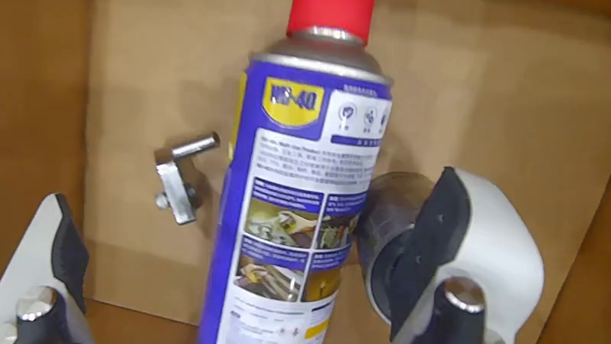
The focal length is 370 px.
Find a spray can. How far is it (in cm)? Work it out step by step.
Location: (299, 199)
Endpoints: (227, 169), (364, 196)
Apparent size = √((364 - 227)² + (196 - 169)²) = 140 px
Real size ≈ 6.0 cm
Depth = focal length × real size / apparent size = 370 × 6.0 / 140 = 15.9 cm
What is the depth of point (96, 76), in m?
0.209
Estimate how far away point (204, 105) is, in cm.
20.7
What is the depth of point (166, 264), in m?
0.235
